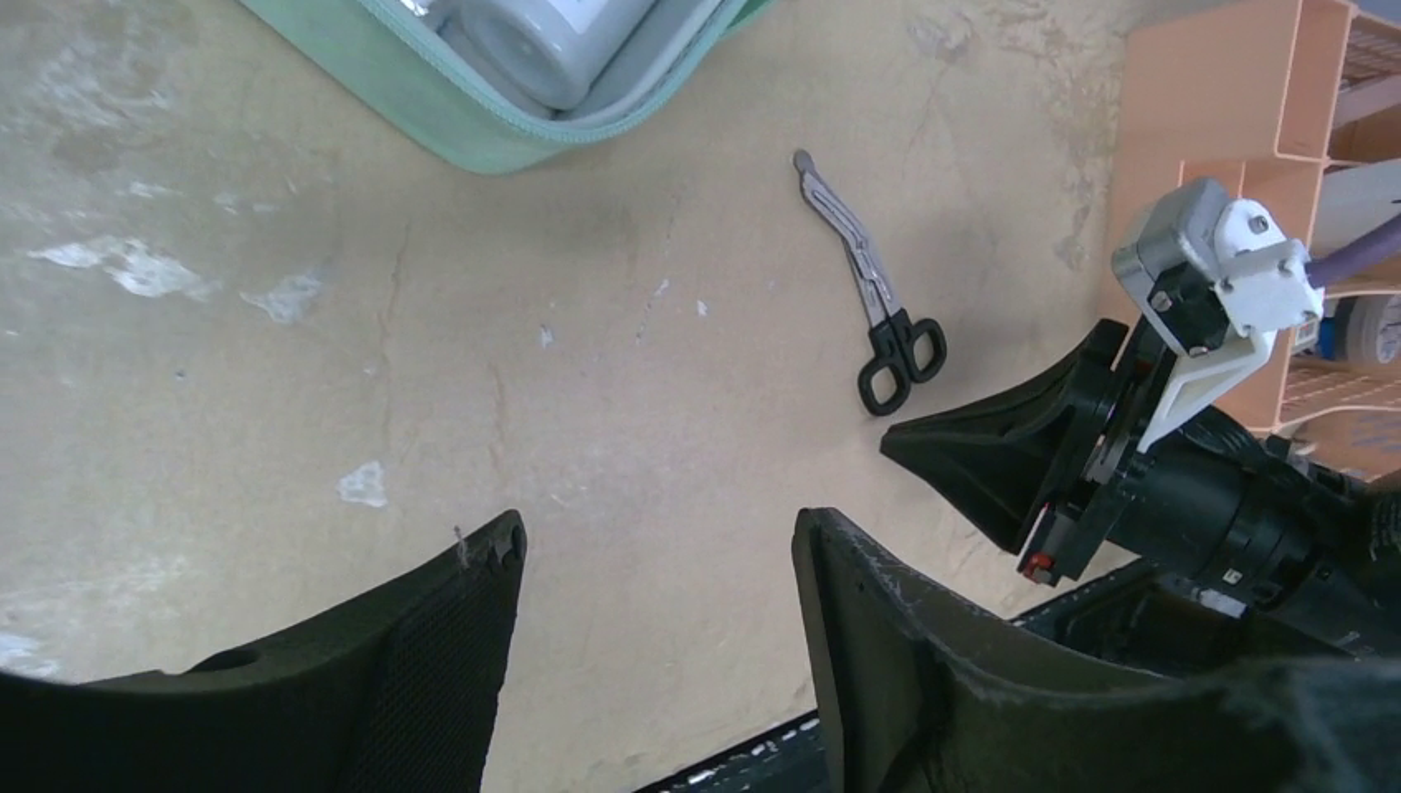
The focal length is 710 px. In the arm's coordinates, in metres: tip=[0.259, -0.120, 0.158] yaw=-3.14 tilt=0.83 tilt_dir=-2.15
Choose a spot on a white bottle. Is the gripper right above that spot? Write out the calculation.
White bottle: pixel (552, 40)
Going straight down, the gripper lands at: (491, 413)
Offset right in the image ≈ 0.007 m
Offset up in the image ≈ 0.120 m
Image right, in the arm's axes = (cos(yaw), sin(yaw)) = (cos(-3.14), sin(-3.14)) = (-1.000, -0.002)
Image up, in the arm's axes = (-sin(yaw), cos(yaw)) = (0.002, -1.000)
Move = offset right × image right + offset up × image up = 0.007 × (-1.000, -0.002) + 0.120 × (0.002, -1.000) = (-0.007, -0.120) m
New position = tip + move = (0.259, -0.120) + (-0.007, -0.120) = (0.252, -0.240) m
Distance to move = √((-0.007)² + (-0.120)²) = 0.120 m
Lined up (within 0.02 m)? 0.120 ≥ 0.02, so no
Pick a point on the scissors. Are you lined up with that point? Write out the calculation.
Scissors: pixel (897, 334)
Going straight down, the gripper lands at: (491, 413)
Offset right in the image ≈ 0.210 m
Offset up in the image ≈ 0.025 m
Image right, in the arm's axes = (cos(yaw), sin(yaw)) = (cos(-3.14), sin(-3.14)) = (-1.000, -0.002)
Image up, in the arm's axes = (-sin(yaw), cos(yaw)) = (0.002, -1.000)
Move = offset right × image right + offset up × image up = 0.210 × (-1.000, -0.002) + 0.025 × (0.002, -1.000) = (-0.210, -0.025) m
New position = tip + move = (0.259, -0.120) + (-0.210, -0.025) = (0.049, -0.145) m
Distance to move = √((-0.210)² + (-0.025)²) = 0.211 m
Lined up (within 0.02 m)? 0.211 ≥ 0.02, so no
